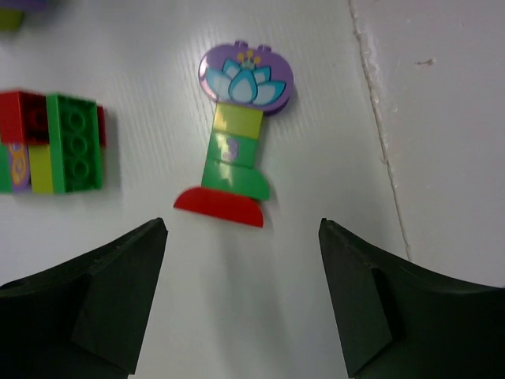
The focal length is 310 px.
[request] To widen the gap between the yellow brick at (235,120) and the purple brick at (18,151), which way in the picture should the yellow brick at (235,120) be slid, right or left? Answer in JSON.
[reply] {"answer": "right"}
[request] Which side should I shove the purple brick at (18,151) from, left or right, so it slides out of the frame across the more distant side edge? Answer in JSON.
[reply] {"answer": "left"}
[request] If the picture were reflected across its vertical centre line, is the yellow brick at (235,120) then to the left or right of the lime-green brick at (72,118)? Answer in JSON.
[reply] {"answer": "left"}
[request] Would the lime-green brick at (72,118) take up more room on the table than the yellow brick at (235,120)? Answer in JSON.
[reply] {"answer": "yes"}
[request] Photographed from the same distance, which would take up more pixels in the image, the lime-green brick at (72,118) or the yellow brick at (235,120)? Answer in JSON.
[reply] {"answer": "the lime-green brick"}
